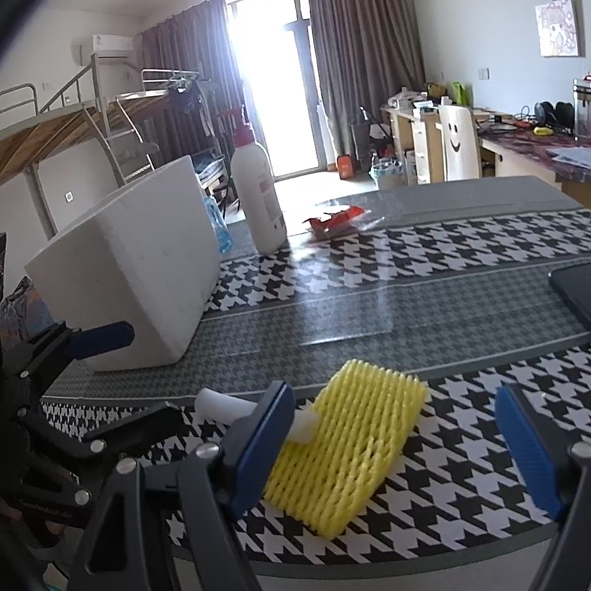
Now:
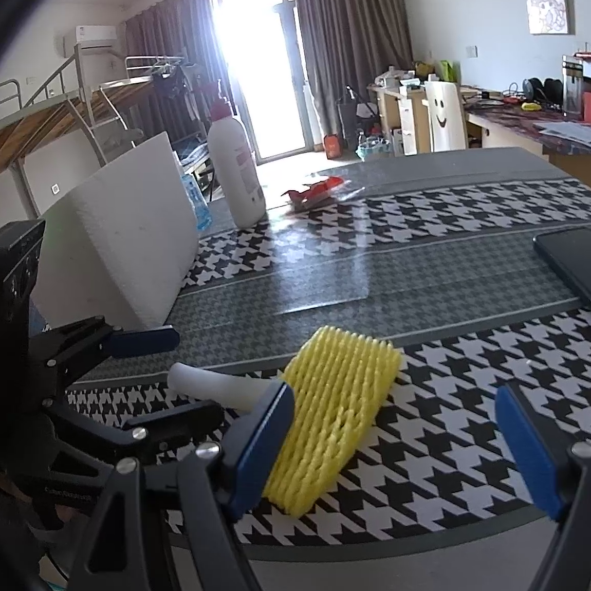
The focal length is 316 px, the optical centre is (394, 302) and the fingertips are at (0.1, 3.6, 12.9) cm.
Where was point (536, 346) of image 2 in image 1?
[550, 380]
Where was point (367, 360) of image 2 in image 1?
[395, 393]
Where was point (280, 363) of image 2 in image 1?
[309, 393]
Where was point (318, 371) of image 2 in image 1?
[348, 403]
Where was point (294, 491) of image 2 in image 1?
[328, 514]
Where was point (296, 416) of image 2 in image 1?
[328, 445]
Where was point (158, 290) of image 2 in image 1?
[182, 314]
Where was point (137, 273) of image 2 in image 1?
[162, 298]
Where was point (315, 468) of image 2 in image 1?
[348, 494]
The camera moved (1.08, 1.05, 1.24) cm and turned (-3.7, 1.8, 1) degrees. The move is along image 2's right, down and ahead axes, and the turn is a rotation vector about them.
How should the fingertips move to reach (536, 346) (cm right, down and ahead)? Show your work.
In image 1: (550, 380)
Lens distortion: too large to triangulate
Estimated depth ≈ 18.7 cm
Right of the camera ≈ 9.1 cm
Down from the camera ≈ 2.8 cm
From the fingertips = (right, down, depth) − fingertips = (9.1, 2.8, 18.7) − (0.1, 3.6, 12.9) = (9.0, -0.8, 5.8) cm
Would the fingertips close on that exact spot? no
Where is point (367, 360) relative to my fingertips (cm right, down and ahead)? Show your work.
In image 1: (395, 393)
Lens distortion: small
Corrected for the turn = (395, 393) rotated by (3.7, -1.8, -1) degrees = (387, 371)
Shift in x = 387 − 367 = 20 px
Pixels from centre = 387 − 394 = -7 px
Depth = (focal length × move right − pixels from centre × move ahead) / shift = (316 × 1.08 − (-7) × 1.24) / 20 = (341.28 − (-8.68)) / 20 = 349.96 / 20 = 17.5 cm
Right of the camera = (x − centre x) × depth / focal length = (367 − 394) × 17.5 / 316 = -1.5 cm
Down from the camera = (y − centre y) × depth / focal length = (360 − 302) × 17.5 / 316 = 3.2 cm
From the fingertips = (right, down, depth) − fingertips = (-1.5, 3.2, 17.5) − (0.1, 3.6, 12.9) = (-1.6, -0.4, 4.6) cm
Would the fingertips close on that exact spot? no
